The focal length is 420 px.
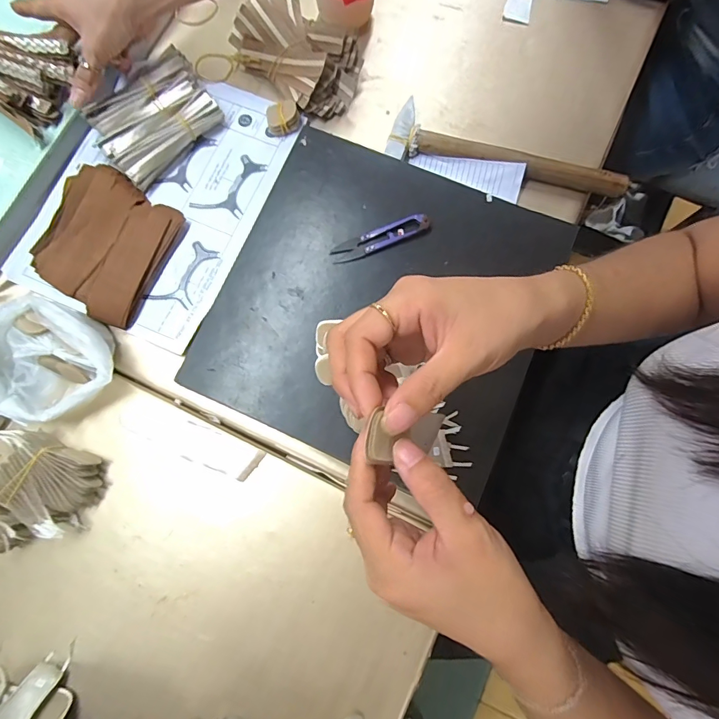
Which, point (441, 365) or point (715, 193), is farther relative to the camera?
point (715, 193)

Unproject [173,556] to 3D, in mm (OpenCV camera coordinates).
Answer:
(-171, 181, 381)

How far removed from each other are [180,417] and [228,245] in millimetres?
185

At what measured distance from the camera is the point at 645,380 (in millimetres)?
257

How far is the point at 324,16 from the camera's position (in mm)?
480

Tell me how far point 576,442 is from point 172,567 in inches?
15.41

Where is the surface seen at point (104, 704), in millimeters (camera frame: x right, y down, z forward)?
(-218, 295, 355)

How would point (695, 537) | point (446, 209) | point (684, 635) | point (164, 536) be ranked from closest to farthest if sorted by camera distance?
point (684, 635)
point (695, 537)
point (164, 536)
point (446, 209)

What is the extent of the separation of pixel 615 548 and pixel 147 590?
0.378 meters

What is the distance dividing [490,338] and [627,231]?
0.986 m

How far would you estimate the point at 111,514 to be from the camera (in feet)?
1.276

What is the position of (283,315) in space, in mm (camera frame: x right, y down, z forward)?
(-75, -43, 406)

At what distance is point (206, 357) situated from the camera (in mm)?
399

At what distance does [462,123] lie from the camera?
1.536ft

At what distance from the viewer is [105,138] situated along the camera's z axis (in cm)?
43.9

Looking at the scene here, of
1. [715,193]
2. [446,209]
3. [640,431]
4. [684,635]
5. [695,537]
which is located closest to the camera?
[684,635]

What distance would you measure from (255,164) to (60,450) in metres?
0.347

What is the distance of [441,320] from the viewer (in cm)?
21.5

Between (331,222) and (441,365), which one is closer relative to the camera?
(441,365)

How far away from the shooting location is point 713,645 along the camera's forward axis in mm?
172

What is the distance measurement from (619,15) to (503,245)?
345mm

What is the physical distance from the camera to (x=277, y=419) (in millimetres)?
390

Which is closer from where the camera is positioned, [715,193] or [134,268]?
[134,268]
